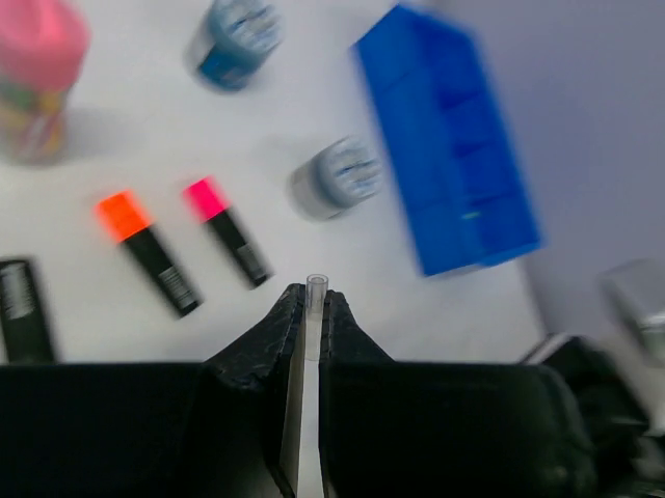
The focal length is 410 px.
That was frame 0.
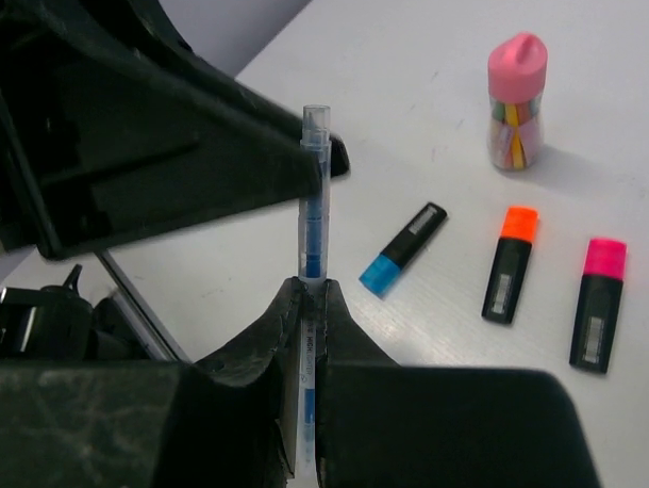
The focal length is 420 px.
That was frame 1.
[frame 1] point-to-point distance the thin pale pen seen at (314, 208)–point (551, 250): 11.8 inches
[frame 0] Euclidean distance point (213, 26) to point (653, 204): 25.0 inches
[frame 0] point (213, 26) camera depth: 13.5 inches
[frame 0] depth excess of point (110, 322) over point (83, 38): 3.2 inches
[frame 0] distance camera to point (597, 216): 25.4 inches
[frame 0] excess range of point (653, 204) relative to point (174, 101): 8.8 inches
